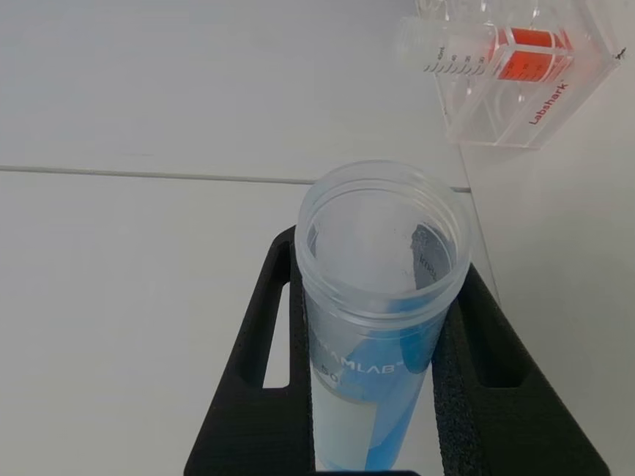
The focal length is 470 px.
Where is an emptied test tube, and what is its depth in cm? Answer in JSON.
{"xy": [461, 48], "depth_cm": 28.0}
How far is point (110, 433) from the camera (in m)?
0.311
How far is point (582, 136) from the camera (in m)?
0.323
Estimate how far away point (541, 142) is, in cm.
34.8
